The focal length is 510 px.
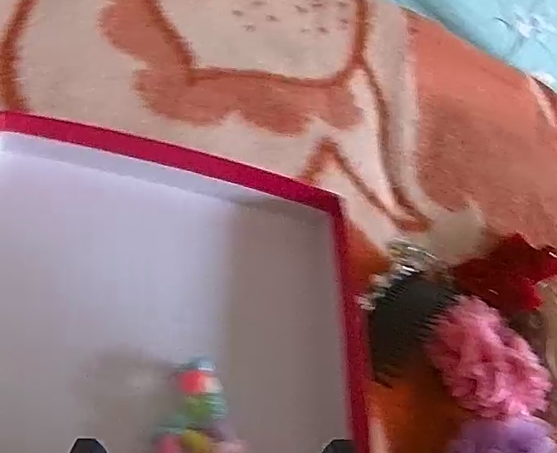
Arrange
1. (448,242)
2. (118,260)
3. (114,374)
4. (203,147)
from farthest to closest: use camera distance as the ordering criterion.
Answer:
1. (448,242)
2. (203,147)
3. (118,260)
4. (114,374)

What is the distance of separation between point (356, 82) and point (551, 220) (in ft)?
0.74

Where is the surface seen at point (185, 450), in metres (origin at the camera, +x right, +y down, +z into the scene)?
(-0.035, 0.086, 0.182)

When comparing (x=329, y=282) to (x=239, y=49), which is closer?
(x=329, y=282)

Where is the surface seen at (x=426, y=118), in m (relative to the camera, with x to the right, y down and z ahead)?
(0.143, -0.107, 0.476)

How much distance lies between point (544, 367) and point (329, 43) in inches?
13.14

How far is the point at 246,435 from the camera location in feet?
0.69

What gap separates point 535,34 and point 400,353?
516 millimetres

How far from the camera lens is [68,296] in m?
0.22

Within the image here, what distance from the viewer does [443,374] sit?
0.926 feet

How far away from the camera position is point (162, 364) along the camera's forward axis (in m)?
0.22

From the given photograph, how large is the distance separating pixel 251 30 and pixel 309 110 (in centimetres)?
9.9

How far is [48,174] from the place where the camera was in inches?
10.53

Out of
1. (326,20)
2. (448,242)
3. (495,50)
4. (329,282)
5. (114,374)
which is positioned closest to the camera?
(114,374)

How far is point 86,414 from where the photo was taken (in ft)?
0.62

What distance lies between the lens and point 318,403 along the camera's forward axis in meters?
0.23

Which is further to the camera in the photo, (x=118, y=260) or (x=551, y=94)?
(x=551, y=94)

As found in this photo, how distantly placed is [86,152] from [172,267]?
0.283 ft

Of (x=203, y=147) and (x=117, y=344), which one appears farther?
(x=203, y=147)

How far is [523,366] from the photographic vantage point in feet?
0.86

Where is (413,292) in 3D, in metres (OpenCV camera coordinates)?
(0.083, 0.038, 0.305)

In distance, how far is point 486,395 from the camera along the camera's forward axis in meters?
0.26

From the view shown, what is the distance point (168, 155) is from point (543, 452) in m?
0.27
